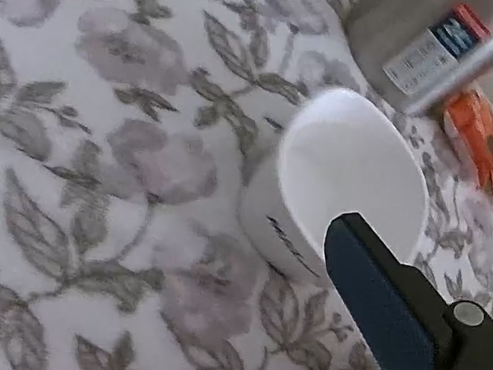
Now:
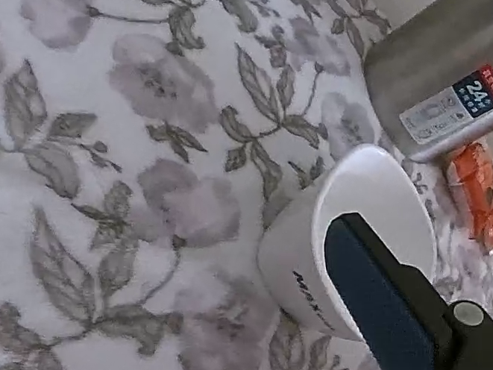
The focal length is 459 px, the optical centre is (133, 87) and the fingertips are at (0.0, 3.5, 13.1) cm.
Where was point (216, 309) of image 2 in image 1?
[196, 264]
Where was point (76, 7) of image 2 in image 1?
out of view
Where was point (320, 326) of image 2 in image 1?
[309, 278]
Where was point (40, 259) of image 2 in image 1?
[14, 219]
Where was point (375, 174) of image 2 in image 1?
[351, 120]
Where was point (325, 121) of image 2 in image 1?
[304, 79]
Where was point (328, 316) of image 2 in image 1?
[312, 265]
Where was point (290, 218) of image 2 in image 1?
[265, 169]
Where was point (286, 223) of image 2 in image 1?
[262, 175]
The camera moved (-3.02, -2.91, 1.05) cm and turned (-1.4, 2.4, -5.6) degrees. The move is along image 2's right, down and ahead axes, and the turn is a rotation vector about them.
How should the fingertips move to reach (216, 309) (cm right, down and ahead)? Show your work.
In image 1: (196, 264)
Lens distortion: too large to triangulate
Depth by eye ≈ 22.9 cm
Right of the camera ≈ 4.6 cm
Down from the camera ≈ 12.3 cm
Offset = (right, down, depth) - fingertips = (4.6, 12.3, 22.9) - (0.0, 3.5, 13.1) = (4.6, 8.8, 9.8) cm
Between the fingers? no
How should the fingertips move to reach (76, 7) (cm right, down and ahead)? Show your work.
In image 1: out of view, so can't triangulate
Depth by eye ≈ 28.1 cm
Right of the camera ≈ -3.6 cm
Down from the camera ≈ -5.0 cm
Offset = (right, down, depth) - fingertips = (-3.6, -5.0, 28.1) - (0.0, 3.5, 13.1) = (-3.6, -8.5, 15.0) cm
Between the fingers? no
